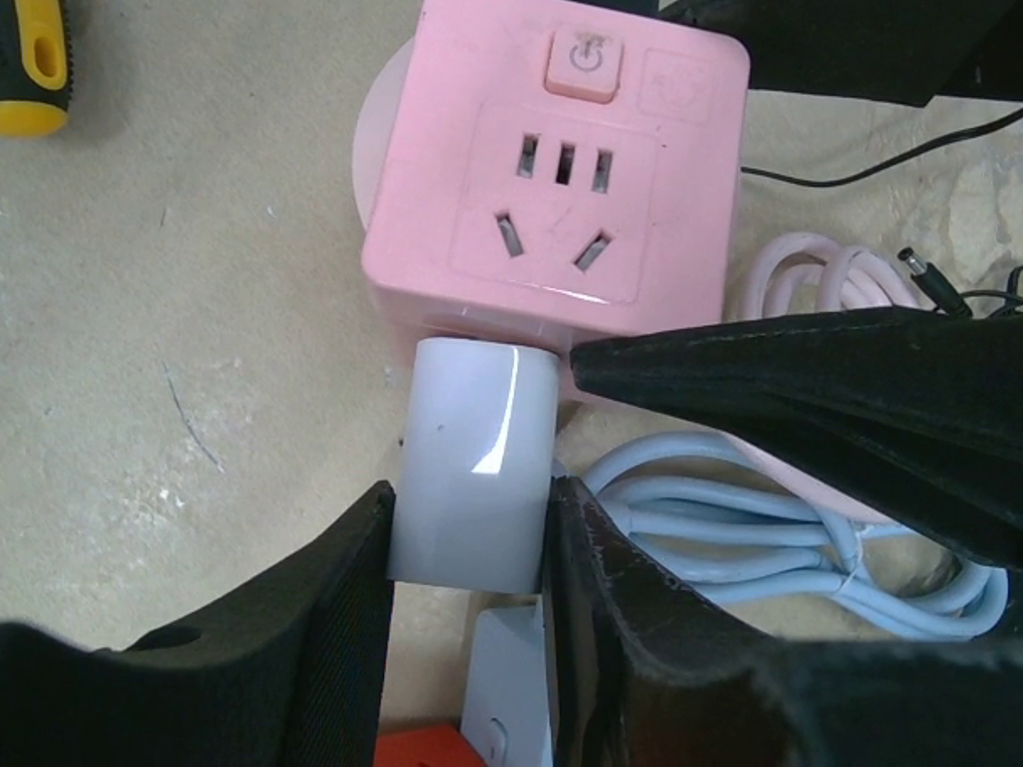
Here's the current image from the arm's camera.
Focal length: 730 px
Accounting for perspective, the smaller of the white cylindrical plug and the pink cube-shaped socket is the white cylindrical plug.
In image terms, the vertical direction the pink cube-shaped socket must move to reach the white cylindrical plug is down.
